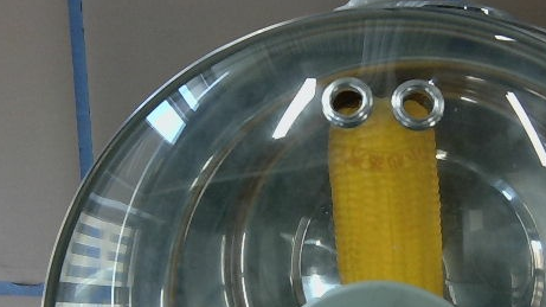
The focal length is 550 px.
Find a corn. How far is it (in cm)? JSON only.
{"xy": [383, 162], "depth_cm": 23.4}
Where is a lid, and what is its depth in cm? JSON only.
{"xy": [538, 186], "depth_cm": 26.4}
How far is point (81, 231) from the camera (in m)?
0.201
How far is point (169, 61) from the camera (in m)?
0.349
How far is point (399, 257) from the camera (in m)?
0.239
